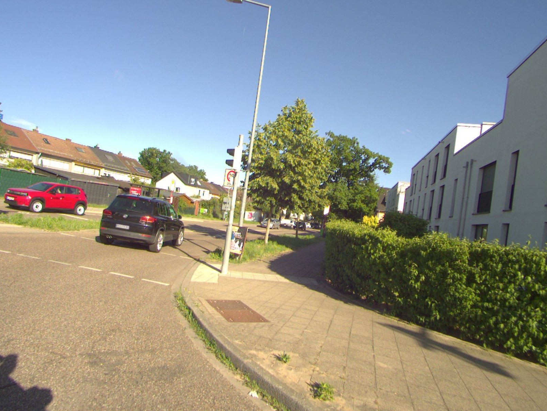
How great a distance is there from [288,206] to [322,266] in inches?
208

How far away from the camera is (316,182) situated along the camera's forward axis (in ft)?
55.0

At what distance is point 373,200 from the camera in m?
48.7

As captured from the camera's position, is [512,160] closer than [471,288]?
No

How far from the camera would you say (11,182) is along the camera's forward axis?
20320 mm

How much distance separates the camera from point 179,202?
39.9m

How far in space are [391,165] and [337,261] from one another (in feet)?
147

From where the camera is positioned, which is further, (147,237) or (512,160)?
(512,160)

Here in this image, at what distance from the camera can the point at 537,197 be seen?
12.0 metres

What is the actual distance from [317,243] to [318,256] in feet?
36.7

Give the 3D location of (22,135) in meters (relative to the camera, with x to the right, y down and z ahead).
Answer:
(-33.84, -9.08, 44.36)

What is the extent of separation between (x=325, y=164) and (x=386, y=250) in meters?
11.1

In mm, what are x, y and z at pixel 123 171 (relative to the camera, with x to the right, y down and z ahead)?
(-25059, -5472, 55678)

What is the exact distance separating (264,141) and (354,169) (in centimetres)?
3835

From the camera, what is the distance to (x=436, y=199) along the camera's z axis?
1036 inches

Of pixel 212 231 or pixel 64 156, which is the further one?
pixel 64 156

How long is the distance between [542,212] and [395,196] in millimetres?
43154

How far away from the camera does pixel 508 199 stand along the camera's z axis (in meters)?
14.4

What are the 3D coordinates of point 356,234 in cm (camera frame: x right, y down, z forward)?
(175, 60, 725)

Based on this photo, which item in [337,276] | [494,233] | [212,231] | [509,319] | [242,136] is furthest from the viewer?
[212,231]

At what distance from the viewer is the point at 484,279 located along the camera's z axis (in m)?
4.91

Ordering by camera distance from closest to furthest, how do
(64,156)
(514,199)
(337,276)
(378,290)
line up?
(378,290) → (337,276) → (514,199) → (64,156)

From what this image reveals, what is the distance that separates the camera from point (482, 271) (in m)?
5.15
